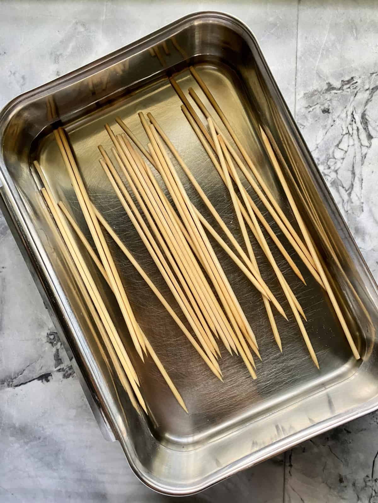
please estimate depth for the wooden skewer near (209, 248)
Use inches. 18.0 in.
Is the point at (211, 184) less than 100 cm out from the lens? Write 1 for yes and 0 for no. 1
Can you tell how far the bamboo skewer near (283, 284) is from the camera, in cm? I'd say 46.5 cm.
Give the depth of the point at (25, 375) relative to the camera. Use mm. About 480 mm from the camera.
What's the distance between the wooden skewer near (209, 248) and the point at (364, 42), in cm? Around 22.4 cm, point to point.
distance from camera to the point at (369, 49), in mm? It's roughly 482 mm from the lens.
